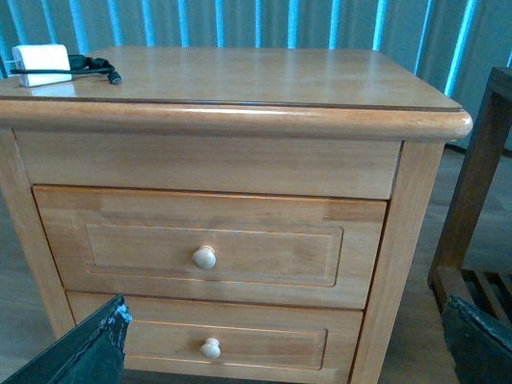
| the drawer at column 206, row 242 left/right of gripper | Left. |
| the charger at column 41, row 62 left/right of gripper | Left. |
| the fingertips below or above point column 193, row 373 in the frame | Above. |
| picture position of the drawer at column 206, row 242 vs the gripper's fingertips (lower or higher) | Higher. |
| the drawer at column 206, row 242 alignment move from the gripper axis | 5.2 cm left / 16.4 cm down. |
